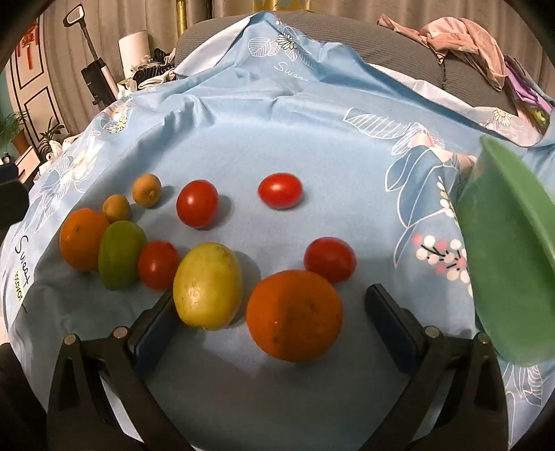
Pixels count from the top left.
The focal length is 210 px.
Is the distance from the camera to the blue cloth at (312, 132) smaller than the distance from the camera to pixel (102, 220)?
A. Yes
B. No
B
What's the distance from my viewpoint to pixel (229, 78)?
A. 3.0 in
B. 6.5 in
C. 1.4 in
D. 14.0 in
D
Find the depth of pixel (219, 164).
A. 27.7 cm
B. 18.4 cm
B
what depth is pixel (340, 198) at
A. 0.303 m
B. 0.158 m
B
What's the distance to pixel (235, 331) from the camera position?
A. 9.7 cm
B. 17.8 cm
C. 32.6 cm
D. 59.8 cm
A
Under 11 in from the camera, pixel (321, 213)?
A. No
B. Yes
B
